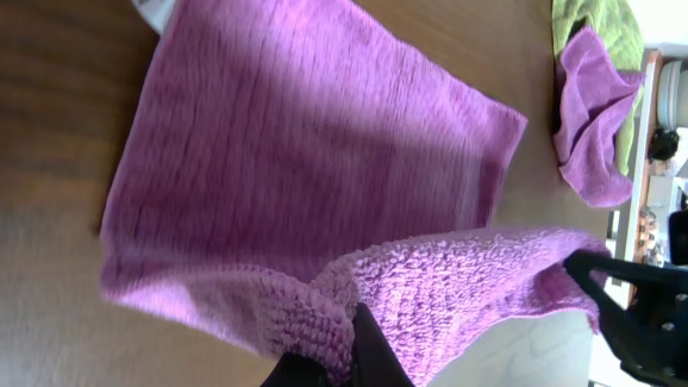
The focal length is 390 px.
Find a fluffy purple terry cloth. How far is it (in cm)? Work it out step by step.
Location: (600, 88)
Edges: (586, 202), (603, 43)
Span in the image = sqrt((603 - 586)^2 + (202 - 43)^2) = 160 px
Physical span ≈ 20.7 cm
Distance from the camera = focal length * physical span / span in the image = 390 * 20.7 / 160 = 50.5 cm
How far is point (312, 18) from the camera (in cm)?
19.0
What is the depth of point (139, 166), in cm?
14.1
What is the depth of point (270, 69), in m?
0.177
